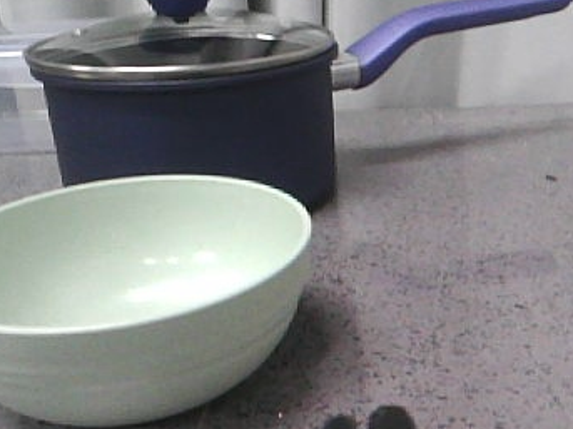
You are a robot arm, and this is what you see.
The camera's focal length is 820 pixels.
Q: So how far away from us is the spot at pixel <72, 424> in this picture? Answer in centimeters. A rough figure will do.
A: Approx. 27 cm.
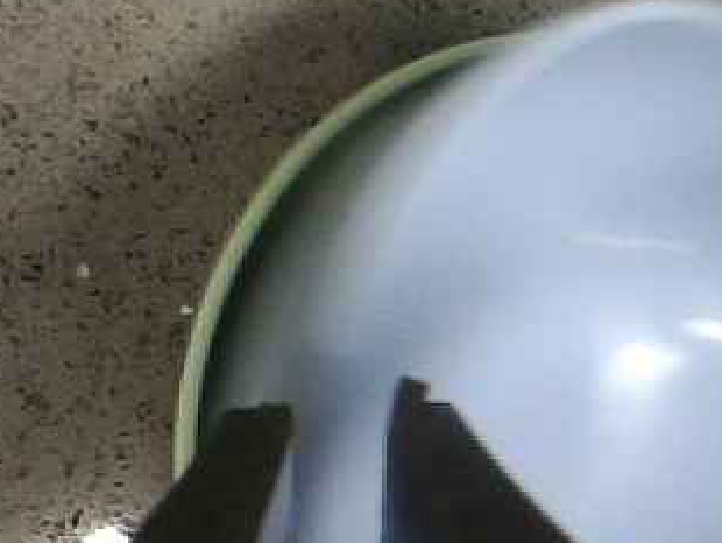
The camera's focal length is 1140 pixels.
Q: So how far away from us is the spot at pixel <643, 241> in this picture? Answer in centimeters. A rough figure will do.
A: Approx. 22 cm.
